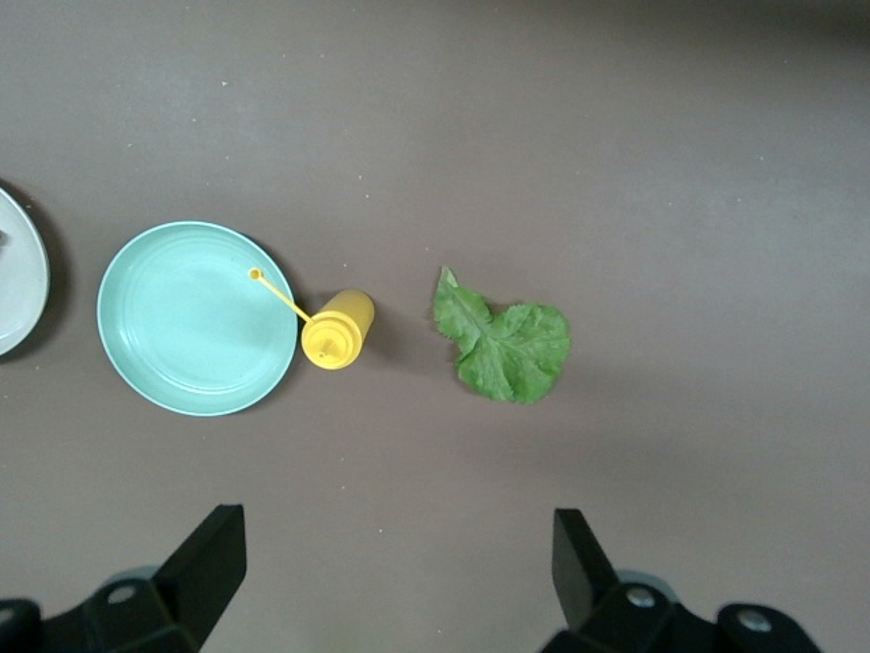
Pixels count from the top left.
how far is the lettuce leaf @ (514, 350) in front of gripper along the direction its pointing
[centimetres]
39.3 cm forward.

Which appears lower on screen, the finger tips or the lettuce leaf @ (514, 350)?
In the picture, the finger tips appear lower than the lettuce leaf @ (514, 350).

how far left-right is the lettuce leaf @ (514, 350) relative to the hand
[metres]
Should be 0.095 m to the right.

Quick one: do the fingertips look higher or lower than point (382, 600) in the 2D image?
The fingertips are higher in the 2D image.

